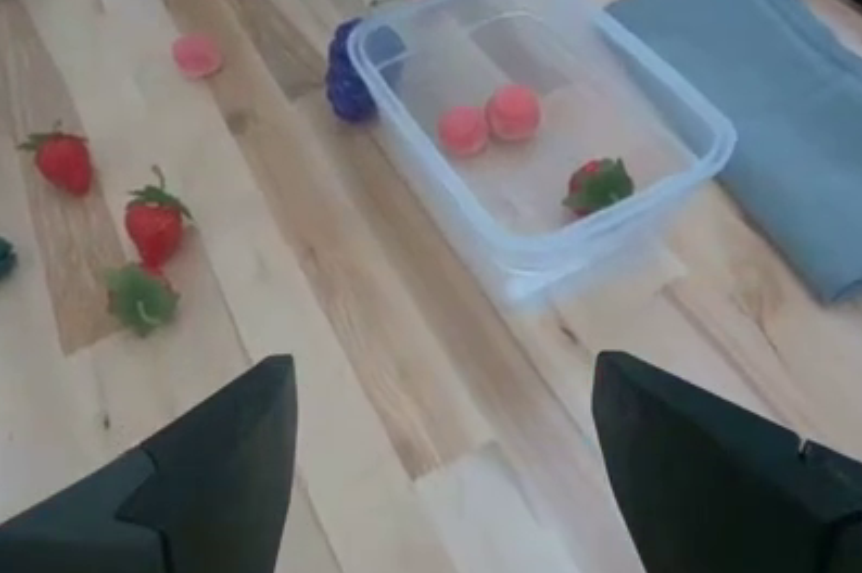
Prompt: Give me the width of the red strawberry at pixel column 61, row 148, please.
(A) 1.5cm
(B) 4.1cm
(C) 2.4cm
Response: (B)

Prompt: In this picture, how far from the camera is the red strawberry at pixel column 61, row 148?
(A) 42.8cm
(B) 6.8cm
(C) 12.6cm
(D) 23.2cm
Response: (A)

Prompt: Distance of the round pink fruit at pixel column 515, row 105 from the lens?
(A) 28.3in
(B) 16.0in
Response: (B)

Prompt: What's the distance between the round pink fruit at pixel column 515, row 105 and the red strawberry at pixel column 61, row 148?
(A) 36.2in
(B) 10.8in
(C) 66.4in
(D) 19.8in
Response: (B)

